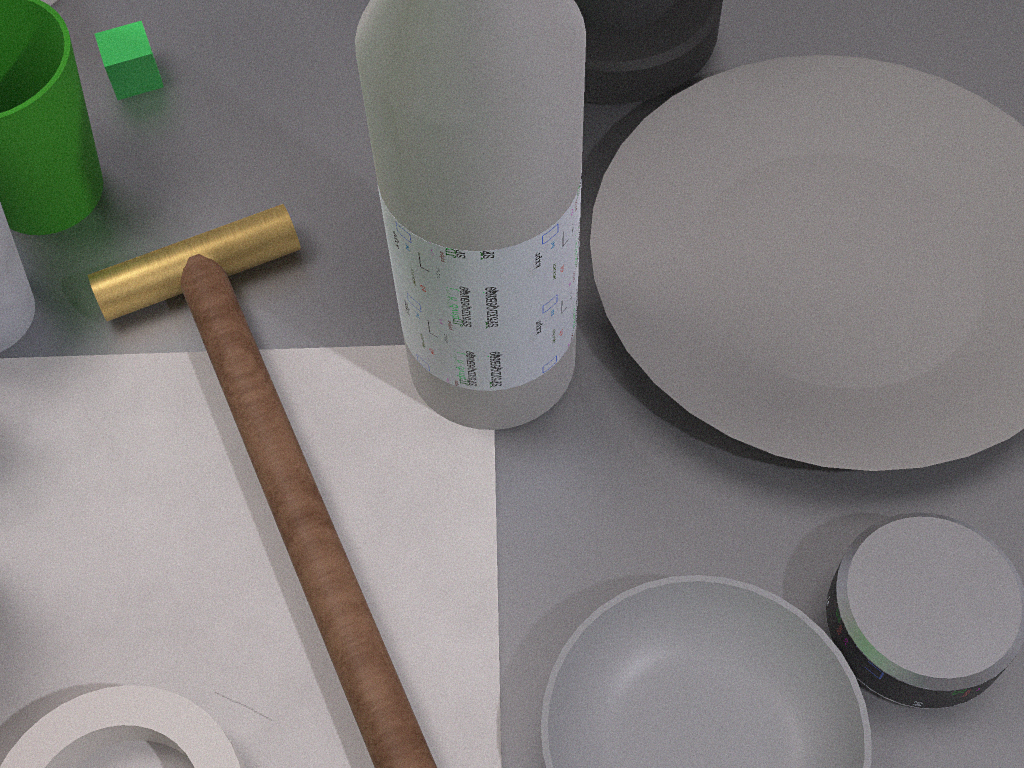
**Question:** Give me the range from the camera to the block seen at (x=129, y=60). Reply in plain English.
**Answer:** Roughly 797 millimeters from the viewpoint.

**Question:** Estimate the distance from the camera to the hammer seen at (x=277, y=459). Reply in plain English.
**Answer:** I'd say 664 millimeters.

**Question:** Tell me how far it is between point (x=309, y=580) and the block seen at (x=129, y=60). Reply in plain English.
**Answer:** About 348 millimeters.

**Question:** How far does the camera sit from point (x=201, y=654)? Reply in plain English.
**Answer:** Looks like 642 millimeters.

**Question:** Does point (x=470, y=242) appear closer to the camera than the plate seen at (x=824, y=260) in this picture? True or false?
**Answer:** true

**Question:** Report the point-to-point distance between the can seen at (x=926, y=610) and the hammer seen at (x=277, y=459). Reply in plain English.
**Answer:** It comes to 310 millimeters.

